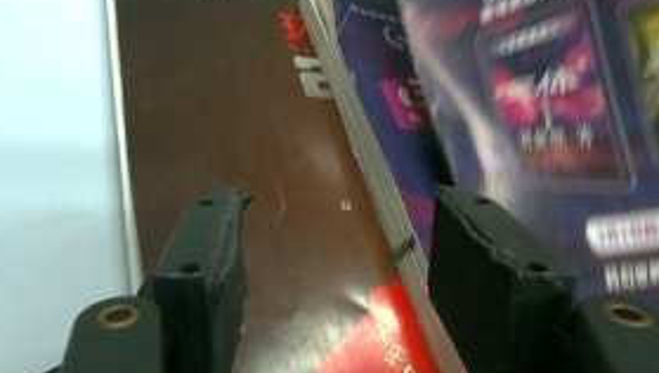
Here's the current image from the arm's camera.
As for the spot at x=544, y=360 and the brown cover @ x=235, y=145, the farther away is the brown cover @ x=235, y=145.
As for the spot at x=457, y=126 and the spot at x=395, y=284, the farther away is the spot at x=457, y=126.
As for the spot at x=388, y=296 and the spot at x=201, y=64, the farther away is the spot at x=201, y=64.
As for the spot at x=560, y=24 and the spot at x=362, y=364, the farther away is the spot at x=560, y=24.
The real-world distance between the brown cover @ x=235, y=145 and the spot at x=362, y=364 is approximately 7.1 cm.
